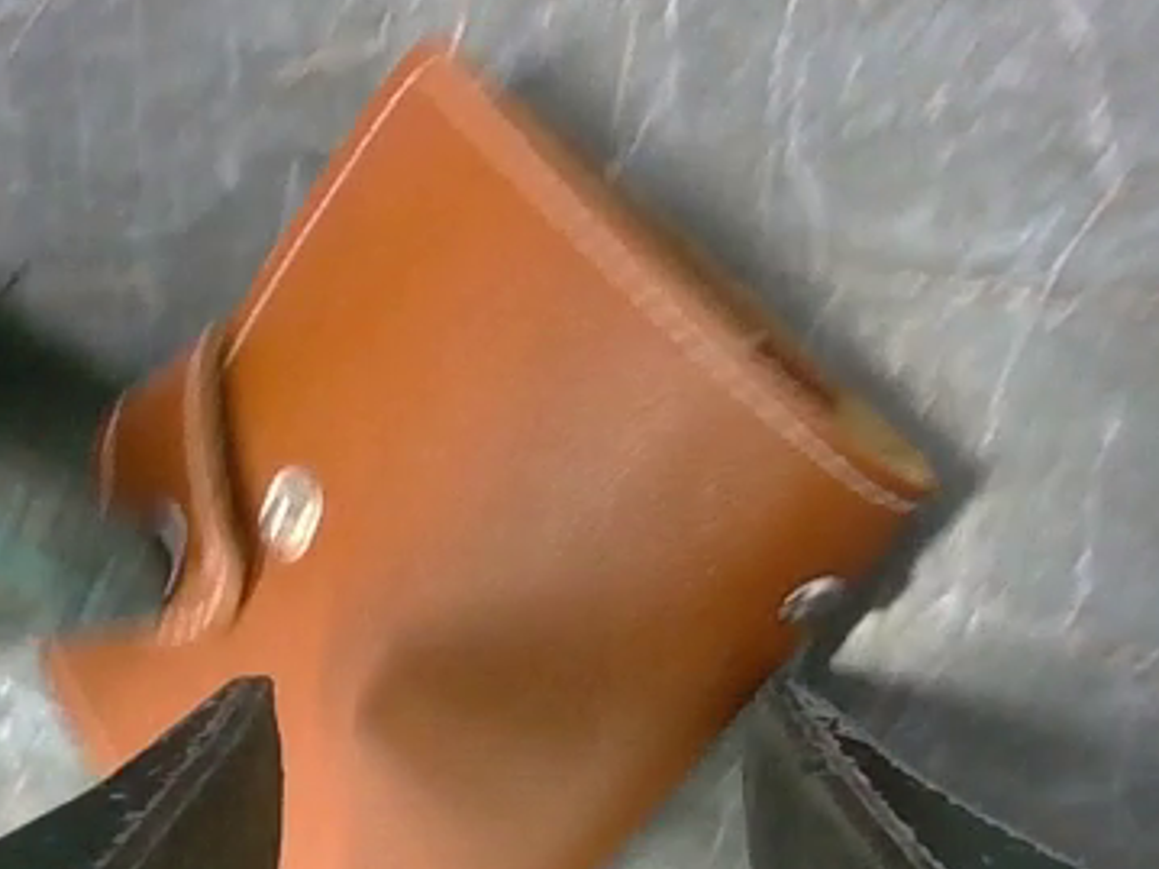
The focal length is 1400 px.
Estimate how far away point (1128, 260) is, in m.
0.132
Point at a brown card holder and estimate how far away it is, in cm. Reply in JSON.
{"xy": [521, 486], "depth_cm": 15.0}
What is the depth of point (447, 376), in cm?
15.4
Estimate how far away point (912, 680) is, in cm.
14.5
